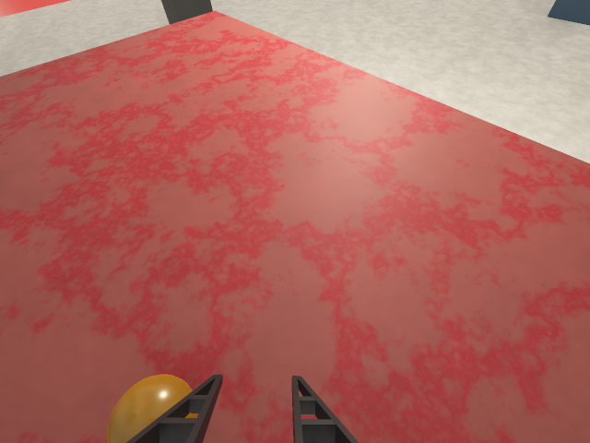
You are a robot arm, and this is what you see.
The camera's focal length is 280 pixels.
- How far does the spot at pixel column 85, row 332 lie from the point of view of this shot?
- about 200 millimeters
- which one closer to camera, the ball at column 145, row 405 or the spot at pixel column 577, row 89?
- the ball at column 145, row 405
- which of the spot at pixel column 113, row 294 and the spot at pixel column 155, row 80 does the camera see from farther away
- the spot at pixel column 155, row 80
- Between the spot at pixel column 307, row 225 and the ball at column 145, row 405, how far is it?
- about 163 millimeters
- Does the camera see the spot at pixel column 114, row 220 from a shorter distance than the spot at pixel column 66, row 326?
- no
- Could you check if the spot at pixel column 307, row 225 is closer to the camera than 400 millimeters?
- yes
